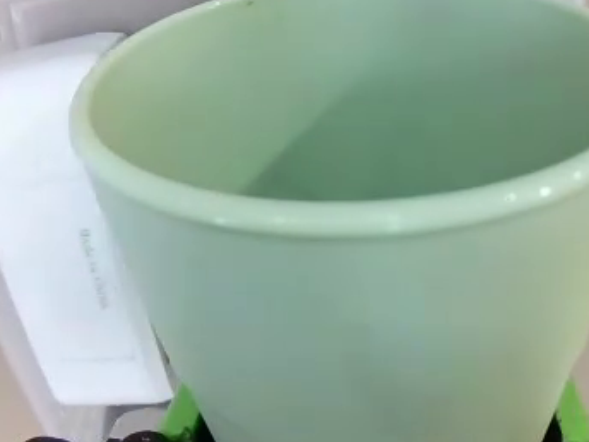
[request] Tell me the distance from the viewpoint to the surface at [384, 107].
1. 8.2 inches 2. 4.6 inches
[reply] 2
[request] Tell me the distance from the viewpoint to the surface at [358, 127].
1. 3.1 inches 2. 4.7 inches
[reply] 2
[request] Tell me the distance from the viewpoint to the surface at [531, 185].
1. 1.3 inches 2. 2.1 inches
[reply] 2
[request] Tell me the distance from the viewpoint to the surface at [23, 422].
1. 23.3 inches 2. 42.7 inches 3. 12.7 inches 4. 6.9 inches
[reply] 3
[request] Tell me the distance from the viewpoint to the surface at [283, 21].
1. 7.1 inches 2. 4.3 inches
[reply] 2
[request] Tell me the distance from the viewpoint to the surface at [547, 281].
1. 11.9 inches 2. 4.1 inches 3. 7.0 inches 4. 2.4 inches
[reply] 4
